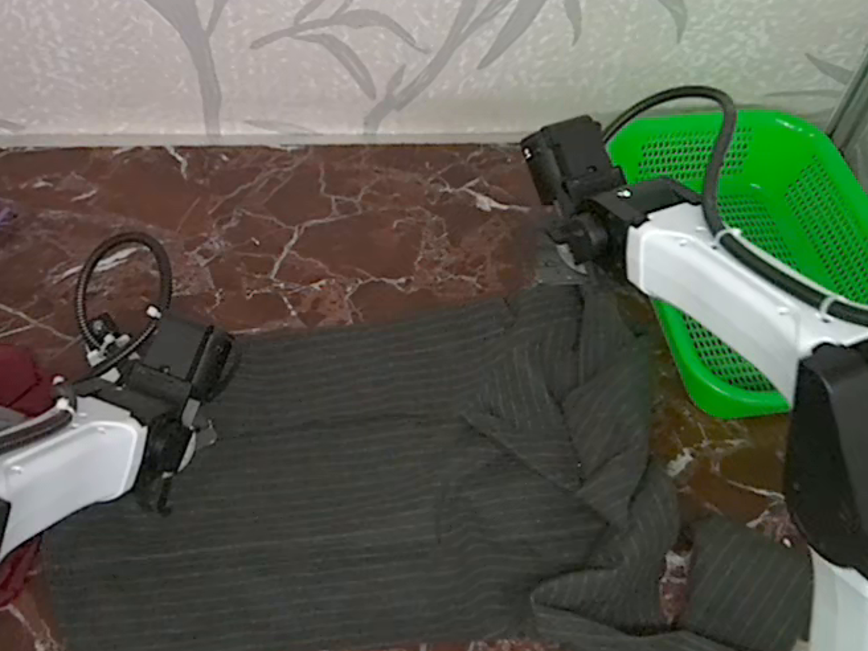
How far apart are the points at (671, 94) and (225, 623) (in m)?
0.610
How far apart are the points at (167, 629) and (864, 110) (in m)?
1.017
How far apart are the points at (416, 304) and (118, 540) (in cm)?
40.4
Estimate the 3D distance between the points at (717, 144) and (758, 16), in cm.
50.7
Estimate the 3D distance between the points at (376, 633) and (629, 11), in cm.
74.8
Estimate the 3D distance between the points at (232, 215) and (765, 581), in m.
0.680
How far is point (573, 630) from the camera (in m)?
0.793
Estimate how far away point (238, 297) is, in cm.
110.2
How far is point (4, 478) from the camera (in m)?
0.526
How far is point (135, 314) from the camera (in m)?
1.087
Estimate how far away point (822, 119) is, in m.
1.267
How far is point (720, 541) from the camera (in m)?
0.878
